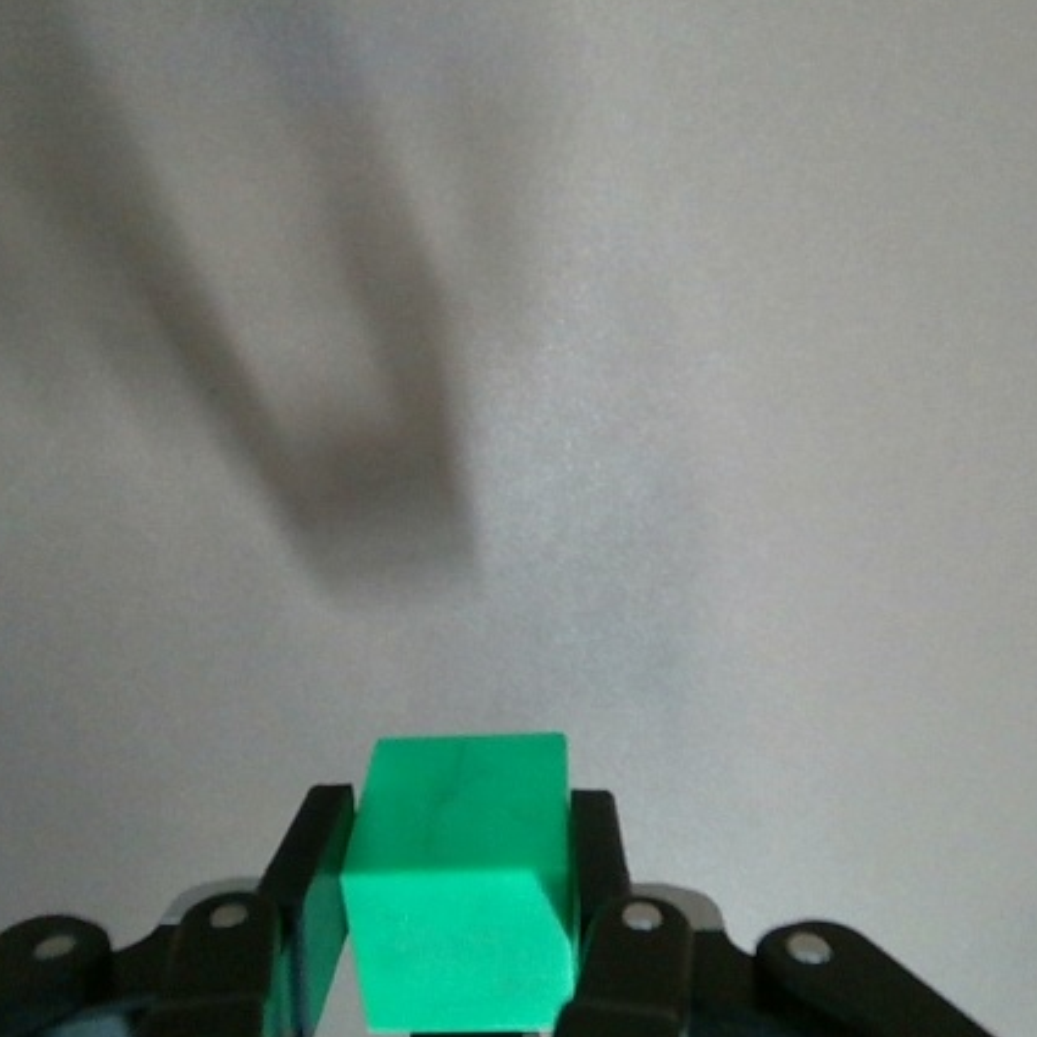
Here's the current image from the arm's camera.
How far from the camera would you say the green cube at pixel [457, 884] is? Roughly 13.0 centimetres.
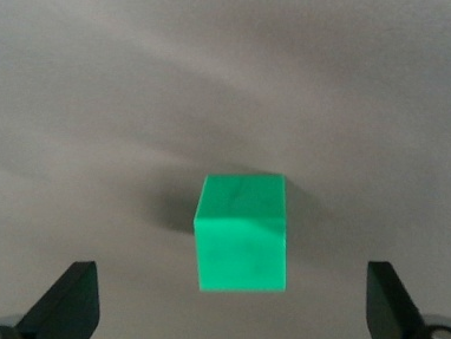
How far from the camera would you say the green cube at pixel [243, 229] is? Roughly 15.8 centimetres.
